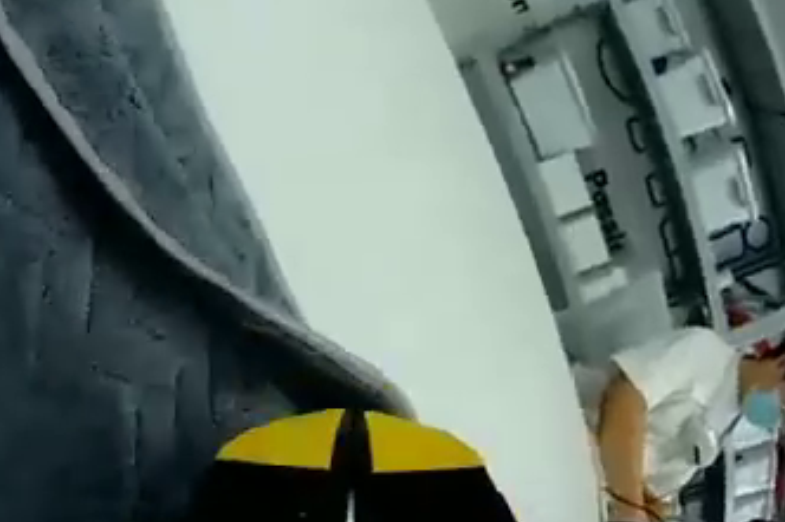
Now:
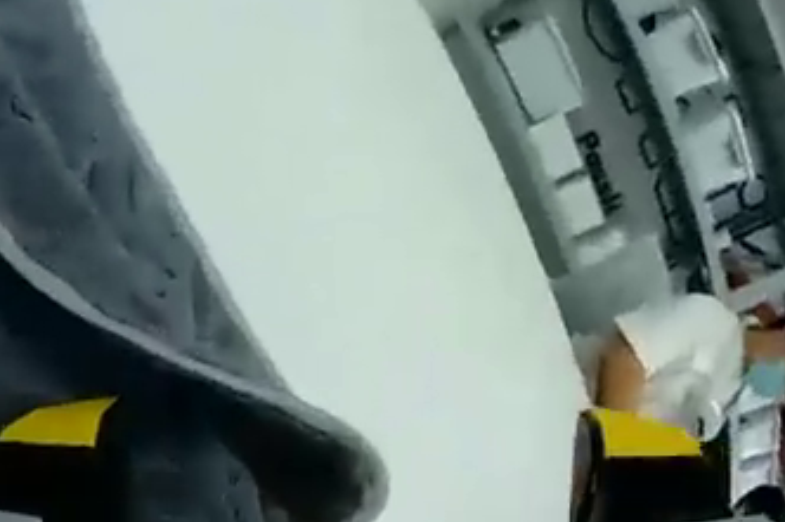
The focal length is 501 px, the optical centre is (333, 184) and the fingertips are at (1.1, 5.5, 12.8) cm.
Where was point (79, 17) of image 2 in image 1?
[170, 39]
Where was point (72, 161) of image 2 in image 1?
[169, 153]
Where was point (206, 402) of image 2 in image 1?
[270, 354]
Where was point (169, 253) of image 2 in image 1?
[240, 240]
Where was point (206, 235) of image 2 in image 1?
[267, 229]
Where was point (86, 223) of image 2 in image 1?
[183, 200]
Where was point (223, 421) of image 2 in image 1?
[281, 373]
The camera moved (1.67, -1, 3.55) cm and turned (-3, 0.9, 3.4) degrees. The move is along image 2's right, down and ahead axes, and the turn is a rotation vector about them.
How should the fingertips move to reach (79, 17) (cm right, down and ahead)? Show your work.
Same point in image 1: (170, 39)
Lens distortion: too large to triangulate
Depth ≈ 16.1 cm
Right of the camera ≈ -9.4 cm
Down from the camera ≈ -6.2 cm
From the fingertips = (right, down, depth) − fingertips = (-9.4, -6.2, 16.1) − (1.1, 5.5, 12.8) = (-10.5, -11.7, 3.3) cm
Between the fingers? no
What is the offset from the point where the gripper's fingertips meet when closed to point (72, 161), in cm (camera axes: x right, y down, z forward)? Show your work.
Same point in image 1: (169, 153)
Lens distortion: too large to triangulate
Depth ≈ 13.7 cm
Right of the camera ≈ -7.9 cm
Down from the camera ≈ -0.7 cm
From the fingertips = (right, down, depth) − fingertips = (-7.9, -0.7, 13.7) − (1.1, 5.5, 12.8) = (-9.0, -6.2, 0.9) cm
Between the fingers? no
